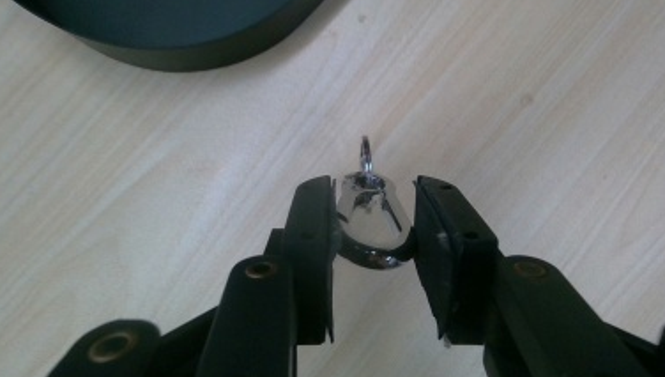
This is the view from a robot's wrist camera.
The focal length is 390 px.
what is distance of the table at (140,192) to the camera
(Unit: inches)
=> 7 in
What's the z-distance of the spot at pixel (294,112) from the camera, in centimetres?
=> 17 cm
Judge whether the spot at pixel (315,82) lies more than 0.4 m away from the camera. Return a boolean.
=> false
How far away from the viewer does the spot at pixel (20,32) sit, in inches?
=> 6 in
